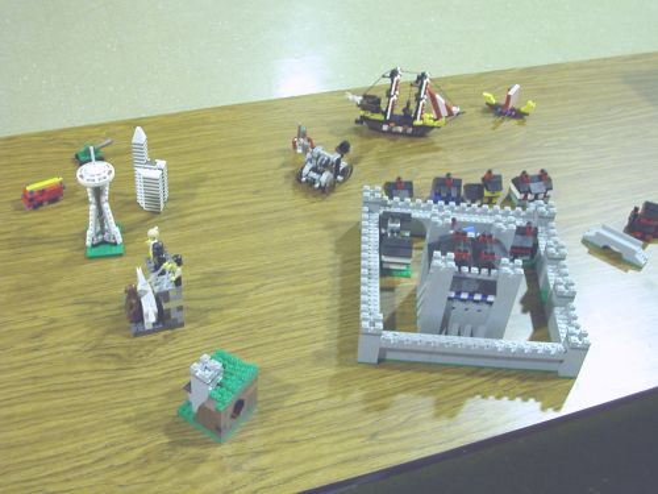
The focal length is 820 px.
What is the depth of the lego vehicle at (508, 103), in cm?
144.6
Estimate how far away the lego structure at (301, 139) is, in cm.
131.7
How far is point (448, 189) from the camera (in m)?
1.216
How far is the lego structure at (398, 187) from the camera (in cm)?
122.5
